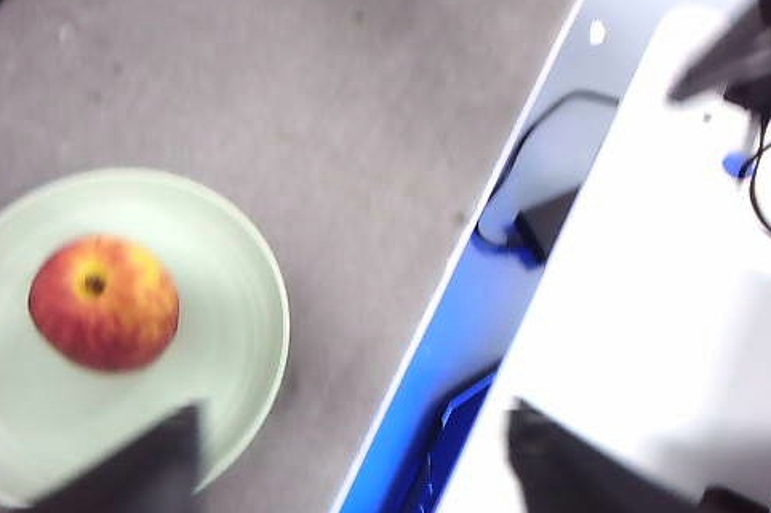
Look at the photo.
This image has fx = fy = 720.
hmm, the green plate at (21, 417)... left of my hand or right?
In this image, the green plate sits on the gripper's left.
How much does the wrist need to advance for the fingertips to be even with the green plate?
For the fingertips to be even with the green plate, the arm must advance 23.7 cm.
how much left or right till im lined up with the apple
Laterally, the apple lies away from the gripper tips by 12.8 cm left.
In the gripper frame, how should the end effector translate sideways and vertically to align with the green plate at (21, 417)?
Aligning the claw with the green plate at (21, 417) in the gripper's frame takes 18.6 cm left and 14.5 cm down.
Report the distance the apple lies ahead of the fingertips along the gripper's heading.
In the pointing direction, the distance still to close between the jaws and the apple is 22.8 cm.
